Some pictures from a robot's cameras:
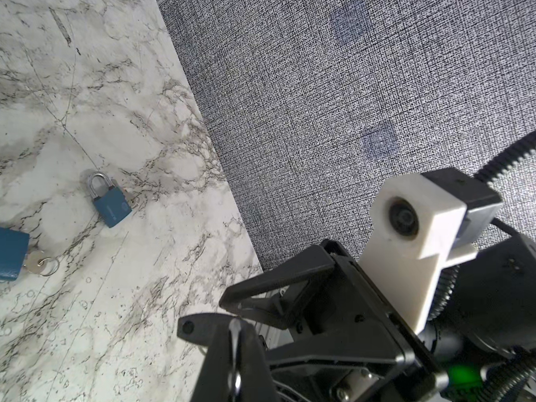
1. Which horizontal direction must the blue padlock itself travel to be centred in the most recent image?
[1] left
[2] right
2
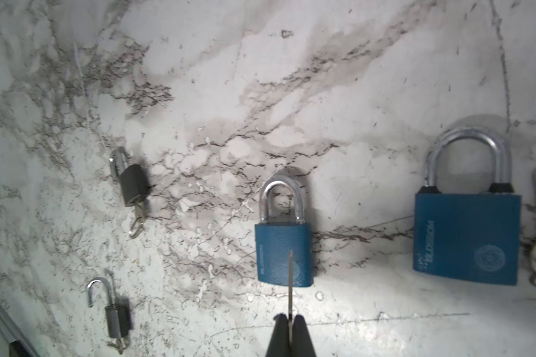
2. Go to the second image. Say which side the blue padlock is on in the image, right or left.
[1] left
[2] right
2
